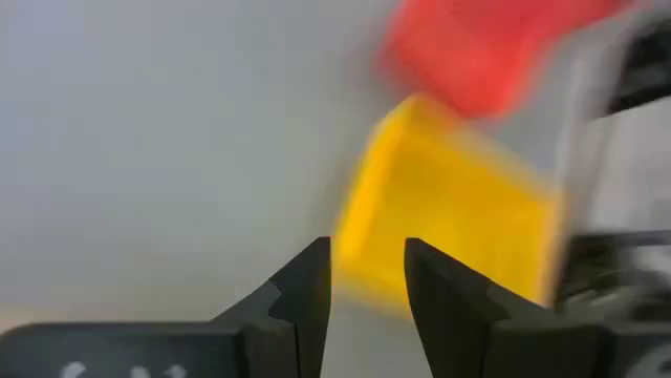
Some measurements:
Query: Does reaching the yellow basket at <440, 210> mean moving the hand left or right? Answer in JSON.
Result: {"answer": "right"}
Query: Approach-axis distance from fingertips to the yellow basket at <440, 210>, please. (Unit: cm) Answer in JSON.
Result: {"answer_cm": 15.6}
